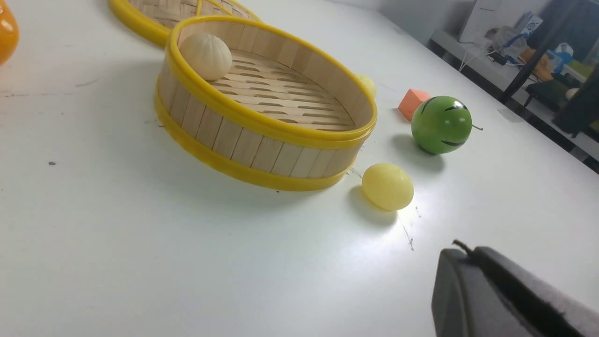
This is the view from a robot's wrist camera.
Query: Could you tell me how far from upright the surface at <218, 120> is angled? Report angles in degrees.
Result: 3°
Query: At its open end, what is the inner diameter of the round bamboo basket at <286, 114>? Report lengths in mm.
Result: 202 millimetres
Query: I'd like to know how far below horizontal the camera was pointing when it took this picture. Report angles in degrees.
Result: 33°
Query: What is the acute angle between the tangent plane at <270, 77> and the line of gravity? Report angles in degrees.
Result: 88°
